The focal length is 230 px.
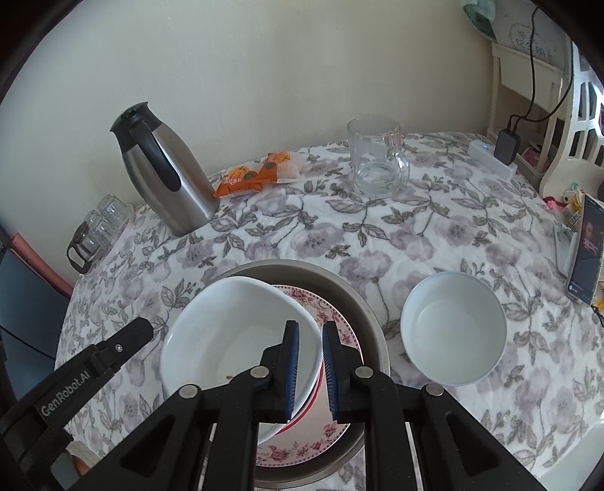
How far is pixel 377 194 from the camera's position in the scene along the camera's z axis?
0.34m

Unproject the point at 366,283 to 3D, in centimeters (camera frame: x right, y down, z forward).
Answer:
(7.3, 2.1, 27.5)

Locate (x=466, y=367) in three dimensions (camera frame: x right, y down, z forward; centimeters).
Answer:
(15.8, 9.9, 17.3)

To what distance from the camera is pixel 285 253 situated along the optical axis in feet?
1.08

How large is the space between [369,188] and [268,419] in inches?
13.53

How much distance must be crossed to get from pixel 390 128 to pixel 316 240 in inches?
7.95

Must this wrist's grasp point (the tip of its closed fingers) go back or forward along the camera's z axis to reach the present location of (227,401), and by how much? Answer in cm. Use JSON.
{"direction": "back", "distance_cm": 7.0}

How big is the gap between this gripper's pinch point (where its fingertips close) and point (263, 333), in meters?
0.04

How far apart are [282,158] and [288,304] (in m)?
0.35

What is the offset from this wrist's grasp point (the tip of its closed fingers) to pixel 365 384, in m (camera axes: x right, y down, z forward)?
(0.019, 0.003, -0.060)

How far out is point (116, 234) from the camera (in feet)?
1.59

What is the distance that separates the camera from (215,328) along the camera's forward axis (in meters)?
0.16

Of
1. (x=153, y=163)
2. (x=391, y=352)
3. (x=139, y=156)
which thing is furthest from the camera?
(x=139, y=156)

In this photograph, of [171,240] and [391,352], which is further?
[171,240]

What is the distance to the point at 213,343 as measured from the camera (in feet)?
0.50

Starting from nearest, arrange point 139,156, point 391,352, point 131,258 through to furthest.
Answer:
point 391,352, point 139,156, point 131,258

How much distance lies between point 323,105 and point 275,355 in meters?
0.53

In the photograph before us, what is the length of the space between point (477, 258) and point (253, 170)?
412 mm

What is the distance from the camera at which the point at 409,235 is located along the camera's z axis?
29.6 cm

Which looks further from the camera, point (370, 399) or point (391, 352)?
point (391, 352)

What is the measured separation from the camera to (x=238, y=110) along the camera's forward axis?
0.42 metres

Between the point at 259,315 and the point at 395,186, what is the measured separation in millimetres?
286

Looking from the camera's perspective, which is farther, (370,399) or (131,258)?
(131,258)

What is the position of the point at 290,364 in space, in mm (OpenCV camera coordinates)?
(-6, 37, 82)

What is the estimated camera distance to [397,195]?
1.114 ft

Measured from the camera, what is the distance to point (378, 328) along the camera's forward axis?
0.617 feet

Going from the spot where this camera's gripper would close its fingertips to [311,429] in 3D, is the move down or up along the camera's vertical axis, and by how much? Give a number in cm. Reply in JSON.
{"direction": "down", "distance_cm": 10.9}
